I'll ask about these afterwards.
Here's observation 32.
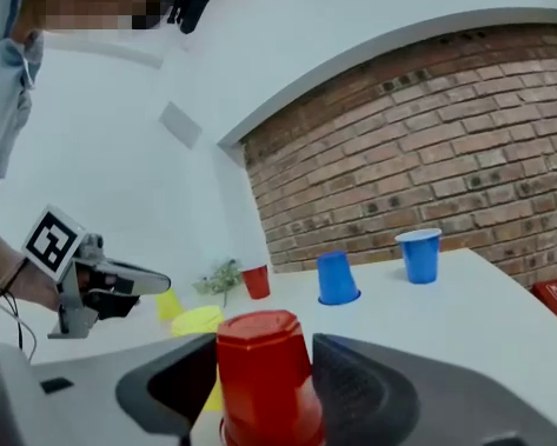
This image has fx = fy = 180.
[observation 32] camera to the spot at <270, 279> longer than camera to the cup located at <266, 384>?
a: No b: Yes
b
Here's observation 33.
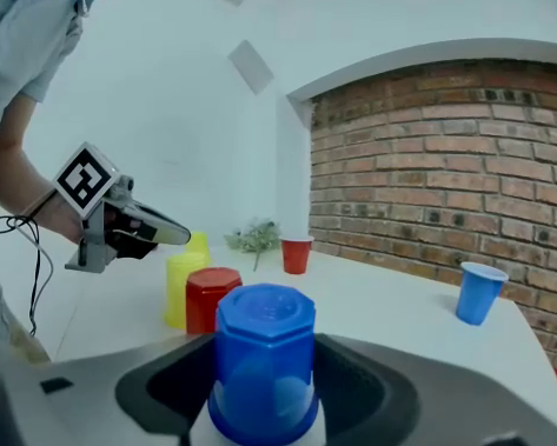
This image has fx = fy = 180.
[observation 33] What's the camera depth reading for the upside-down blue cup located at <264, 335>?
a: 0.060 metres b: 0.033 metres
a
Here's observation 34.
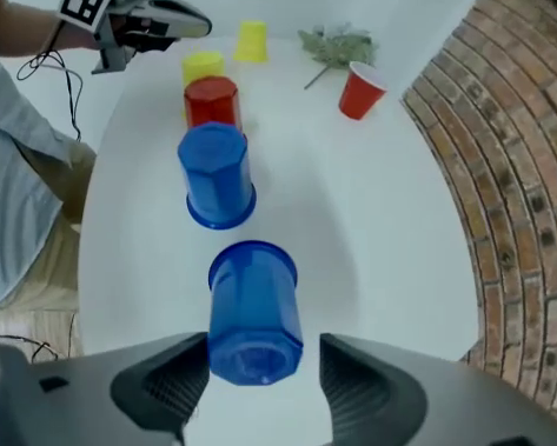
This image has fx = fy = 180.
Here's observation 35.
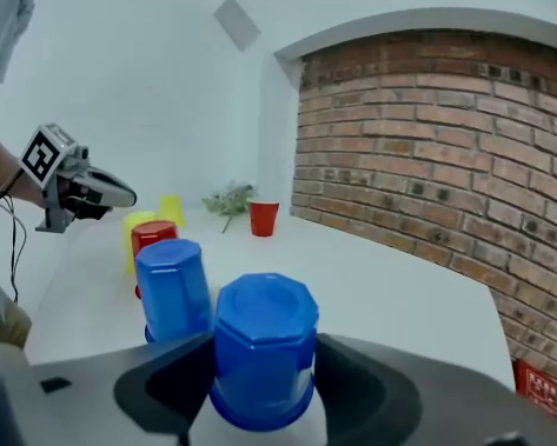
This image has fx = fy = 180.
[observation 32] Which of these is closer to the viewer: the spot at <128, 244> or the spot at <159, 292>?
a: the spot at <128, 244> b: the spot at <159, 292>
b
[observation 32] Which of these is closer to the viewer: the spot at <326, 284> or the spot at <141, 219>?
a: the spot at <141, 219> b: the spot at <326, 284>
b
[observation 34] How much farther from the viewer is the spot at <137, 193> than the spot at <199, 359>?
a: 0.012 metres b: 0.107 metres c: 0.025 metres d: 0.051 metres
b
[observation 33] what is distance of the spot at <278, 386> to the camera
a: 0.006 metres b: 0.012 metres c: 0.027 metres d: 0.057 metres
d
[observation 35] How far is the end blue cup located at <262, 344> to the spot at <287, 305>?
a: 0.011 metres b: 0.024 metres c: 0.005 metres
b
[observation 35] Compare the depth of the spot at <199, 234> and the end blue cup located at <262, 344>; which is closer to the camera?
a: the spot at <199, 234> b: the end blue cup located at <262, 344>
b
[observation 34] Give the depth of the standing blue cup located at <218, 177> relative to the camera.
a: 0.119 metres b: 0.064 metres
a
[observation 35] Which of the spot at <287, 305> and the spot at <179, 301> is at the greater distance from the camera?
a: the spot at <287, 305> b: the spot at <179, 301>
b
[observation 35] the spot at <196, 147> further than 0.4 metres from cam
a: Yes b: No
a
